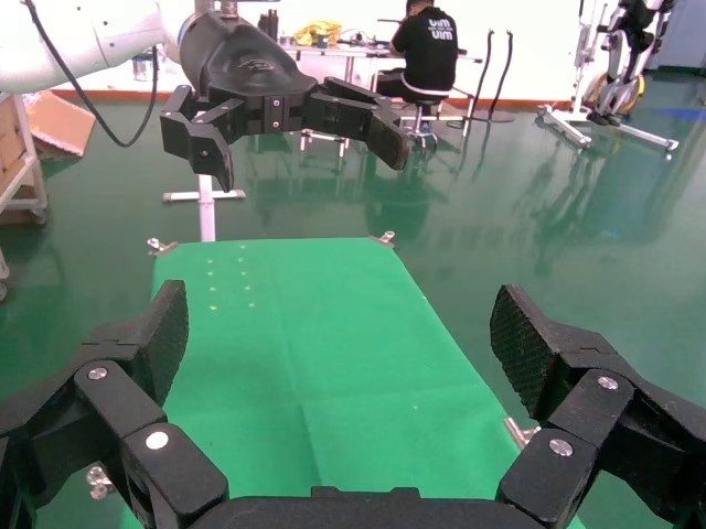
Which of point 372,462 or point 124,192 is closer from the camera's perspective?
point 372,462

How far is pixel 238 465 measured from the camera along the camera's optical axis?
0.69 meters

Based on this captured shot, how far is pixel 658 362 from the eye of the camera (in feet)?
6.56

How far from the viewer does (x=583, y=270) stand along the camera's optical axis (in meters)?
2.58

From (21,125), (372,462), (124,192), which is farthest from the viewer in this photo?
(124,192)

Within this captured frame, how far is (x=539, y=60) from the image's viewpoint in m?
4.95

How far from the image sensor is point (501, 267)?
2542mm

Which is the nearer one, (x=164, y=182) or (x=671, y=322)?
(x=671, y=322)

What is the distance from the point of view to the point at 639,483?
100 mm

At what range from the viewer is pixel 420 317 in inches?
40.21

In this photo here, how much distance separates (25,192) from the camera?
2282 mm

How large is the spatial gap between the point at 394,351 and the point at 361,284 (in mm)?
230

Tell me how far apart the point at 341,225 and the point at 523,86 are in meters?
3.31

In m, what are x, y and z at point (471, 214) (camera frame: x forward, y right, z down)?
(3.045, 0.723, -0.310)

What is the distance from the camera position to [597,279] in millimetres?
2514

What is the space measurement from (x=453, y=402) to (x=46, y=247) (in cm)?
213.3

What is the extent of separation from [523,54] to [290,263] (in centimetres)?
459.9

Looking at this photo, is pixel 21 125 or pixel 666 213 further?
pixel 666 213

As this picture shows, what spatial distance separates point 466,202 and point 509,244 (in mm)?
549

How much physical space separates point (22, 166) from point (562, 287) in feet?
8.38

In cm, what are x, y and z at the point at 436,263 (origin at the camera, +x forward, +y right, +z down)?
(253.1, 42.2, -0.2)

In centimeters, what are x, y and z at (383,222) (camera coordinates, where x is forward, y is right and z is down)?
(286.1, 17.0, -24.9)

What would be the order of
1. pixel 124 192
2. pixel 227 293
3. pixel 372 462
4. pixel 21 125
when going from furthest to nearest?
1. pixel 124 192
2. pixel 21 125
3. pixel 227 293
4. pixel 372 462
